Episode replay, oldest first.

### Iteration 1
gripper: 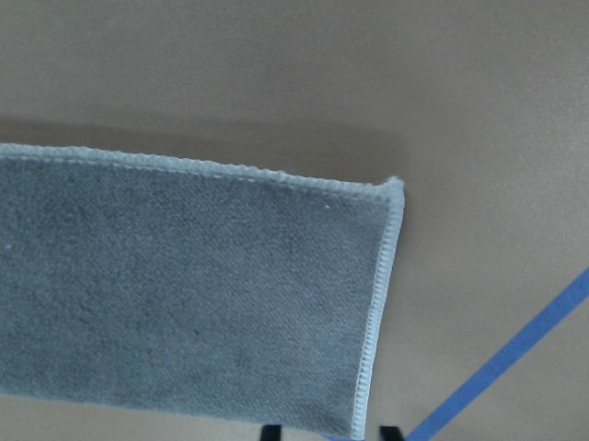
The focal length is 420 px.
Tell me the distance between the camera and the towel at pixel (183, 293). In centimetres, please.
19 cm

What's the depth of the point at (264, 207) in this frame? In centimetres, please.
17 cm

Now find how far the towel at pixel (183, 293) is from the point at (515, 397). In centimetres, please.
17 cm


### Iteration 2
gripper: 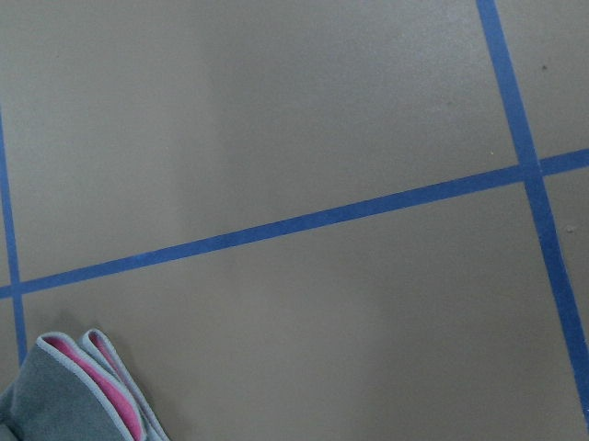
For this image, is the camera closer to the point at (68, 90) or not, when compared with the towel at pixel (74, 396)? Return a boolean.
False

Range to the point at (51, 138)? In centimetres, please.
36 cm

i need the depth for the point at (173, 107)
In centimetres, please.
32 cm

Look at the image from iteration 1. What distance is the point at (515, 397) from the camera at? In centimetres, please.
21 cm

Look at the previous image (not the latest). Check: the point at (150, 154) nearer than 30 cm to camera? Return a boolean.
True

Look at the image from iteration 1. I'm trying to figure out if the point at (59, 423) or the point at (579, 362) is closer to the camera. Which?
The point at (579, 362)

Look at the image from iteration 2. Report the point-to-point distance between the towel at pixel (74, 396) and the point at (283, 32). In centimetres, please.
30 cm

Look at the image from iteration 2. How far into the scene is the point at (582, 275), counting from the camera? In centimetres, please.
24 cm

